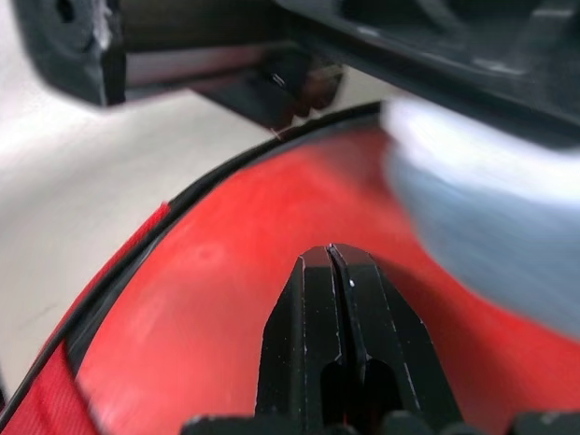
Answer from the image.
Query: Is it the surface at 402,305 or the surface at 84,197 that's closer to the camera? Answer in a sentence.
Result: When the surface at 402,305 and the surface at 84,197 are compared by distance to the camera, the closer is the surface at 402,305.
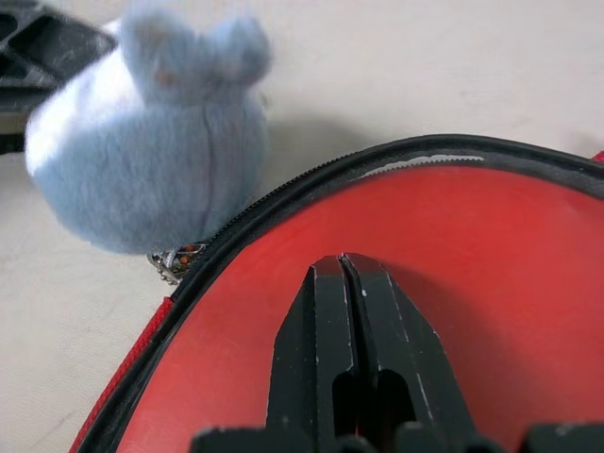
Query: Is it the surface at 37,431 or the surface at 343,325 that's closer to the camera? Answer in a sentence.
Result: When the surface at 37,431 and the surface at 343,325 are compared by distance to the camera, the closer is the surface at 343,325.
